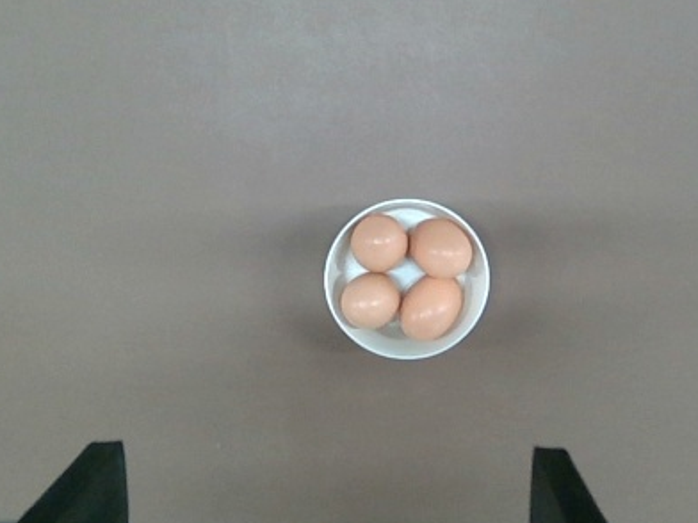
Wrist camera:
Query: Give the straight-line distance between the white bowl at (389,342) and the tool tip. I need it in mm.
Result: 359 millimeters.
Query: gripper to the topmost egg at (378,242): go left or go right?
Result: Right, judging by the image.
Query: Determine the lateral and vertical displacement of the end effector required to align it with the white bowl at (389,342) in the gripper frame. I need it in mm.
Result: Move 21 millimeters to the right and 80 millimeters down.
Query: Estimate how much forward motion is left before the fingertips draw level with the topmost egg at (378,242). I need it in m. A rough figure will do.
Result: 0.33 meters in the pointing direction.
